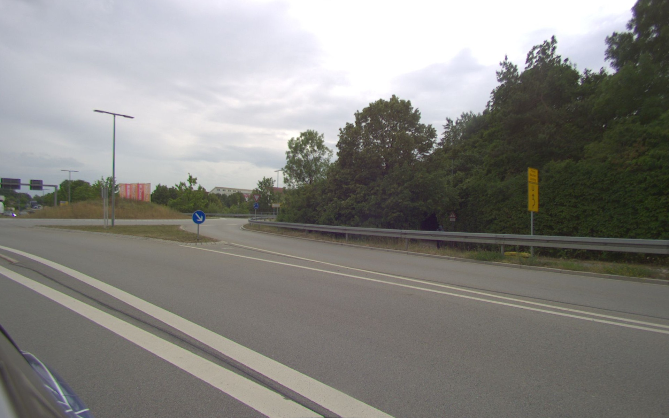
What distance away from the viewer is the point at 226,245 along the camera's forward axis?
46.5 ft

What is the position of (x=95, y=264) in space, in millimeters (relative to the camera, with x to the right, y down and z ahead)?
(-6414, 1499, 9523)

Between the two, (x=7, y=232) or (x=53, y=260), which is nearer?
(x=53, y=260)

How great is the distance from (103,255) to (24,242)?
25.3 ft

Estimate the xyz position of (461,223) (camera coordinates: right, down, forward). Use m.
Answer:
(9.60, 1.09, 25.32)

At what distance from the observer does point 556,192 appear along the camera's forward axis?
14.6 meters

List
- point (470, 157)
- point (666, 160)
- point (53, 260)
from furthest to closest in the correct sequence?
point (470, 157)
point (666, 160)
point (53, 260)

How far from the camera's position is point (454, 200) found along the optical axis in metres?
21.9

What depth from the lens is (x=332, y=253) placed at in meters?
12.4

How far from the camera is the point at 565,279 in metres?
7.53

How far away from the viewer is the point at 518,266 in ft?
31.4

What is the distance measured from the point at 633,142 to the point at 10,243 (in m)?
25.4

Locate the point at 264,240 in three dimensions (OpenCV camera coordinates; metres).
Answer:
(-3.36, 1.63, 18.13)

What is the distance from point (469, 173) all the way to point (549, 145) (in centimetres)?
1188

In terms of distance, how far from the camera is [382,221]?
18.6 m

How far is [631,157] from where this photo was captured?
12.1 meters

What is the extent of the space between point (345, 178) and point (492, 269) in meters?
12.1

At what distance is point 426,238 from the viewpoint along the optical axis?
13105 millimetres

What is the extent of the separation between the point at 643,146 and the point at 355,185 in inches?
496

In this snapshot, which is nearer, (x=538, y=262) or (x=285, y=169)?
(x=538, y=262)

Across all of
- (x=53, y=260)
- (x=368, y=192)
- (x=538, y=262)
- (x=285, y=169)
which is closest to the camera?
(x=538, y=262)

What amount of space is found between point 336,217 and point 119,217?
28.8 meters

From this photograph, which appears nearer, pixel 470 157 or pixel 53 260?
pixel 53 260
